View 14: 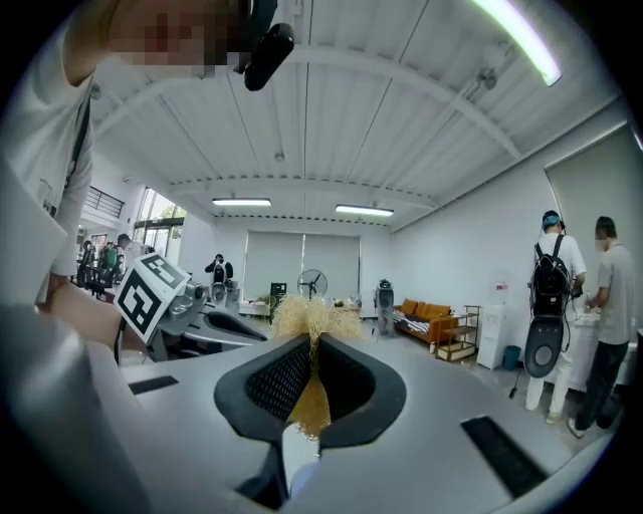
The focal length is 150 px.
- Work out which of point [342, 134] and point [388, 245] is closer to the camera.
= point [342, 134]
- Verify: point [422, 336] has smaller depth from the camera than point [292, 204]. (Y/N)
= Y.
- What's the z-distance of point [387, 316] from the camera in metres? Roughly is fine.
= 2.9
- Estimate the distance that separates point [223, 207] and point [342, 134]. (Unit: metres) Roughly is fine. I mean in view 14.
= 3.3
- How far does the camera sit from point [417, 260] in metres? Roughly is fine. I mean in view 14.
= 3.3
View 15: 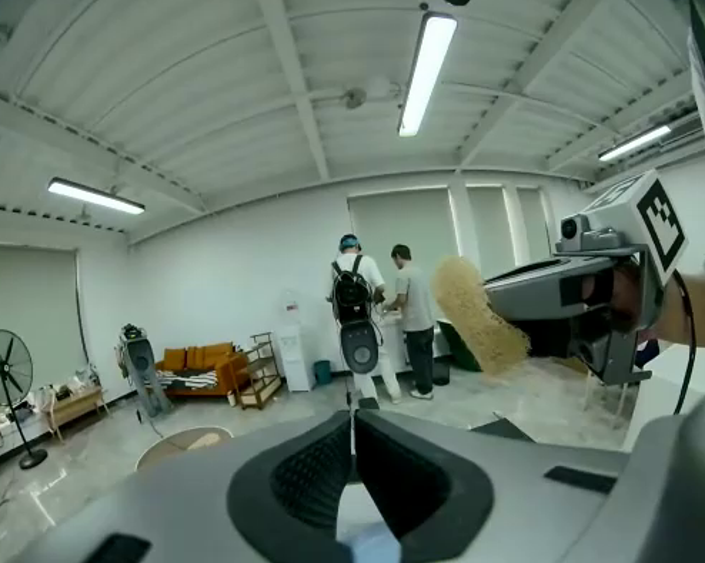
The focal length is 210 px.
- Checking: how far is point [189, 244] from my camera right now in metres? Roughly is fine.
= 2.9
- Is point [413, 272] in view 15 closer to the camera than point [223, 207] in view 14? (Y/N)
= Y.
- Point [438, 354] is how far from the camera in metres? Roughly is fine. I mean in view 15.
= 2.7
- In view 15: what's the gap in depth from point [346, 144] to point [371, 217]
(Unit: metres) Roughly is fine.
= 0.7
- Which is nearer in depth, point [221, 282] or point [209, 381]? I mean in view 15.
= point [209, 381]
